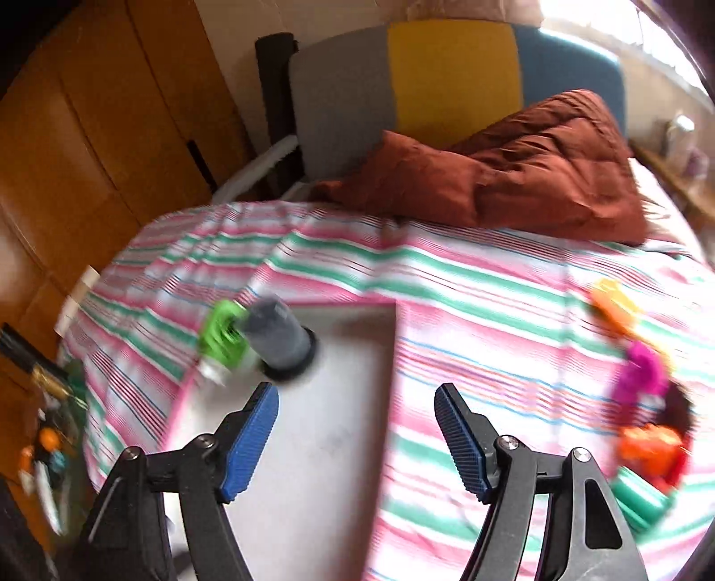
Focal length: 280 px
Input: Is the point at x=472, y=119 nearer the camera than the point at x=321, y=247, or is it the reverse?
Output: point at x=321, y=247
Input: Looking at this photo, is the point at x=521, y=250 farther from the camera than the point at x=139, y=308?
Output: No
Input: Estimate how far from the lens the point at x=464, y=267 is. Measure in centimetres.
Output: 27.1
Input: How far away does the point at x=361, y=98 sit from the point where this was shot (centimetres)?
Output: 66.7
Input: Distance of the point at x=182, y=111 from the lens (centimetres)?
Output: 76.1
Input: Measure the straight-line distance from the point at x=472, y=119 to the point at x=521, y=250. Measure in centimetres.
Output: 58.9
